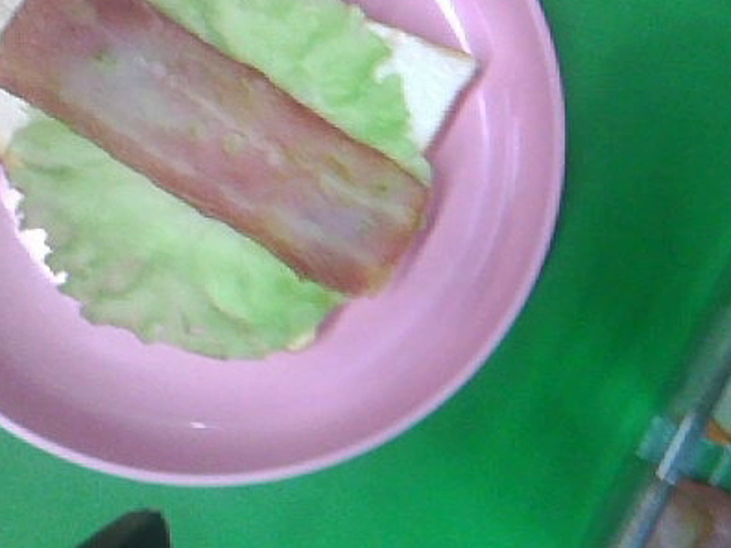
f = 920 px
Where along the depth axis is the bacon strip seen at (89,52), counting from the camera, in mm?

Around 261 millimeters.

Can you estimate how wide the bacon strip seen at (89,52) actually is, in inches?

Roughly 1.7 inches.

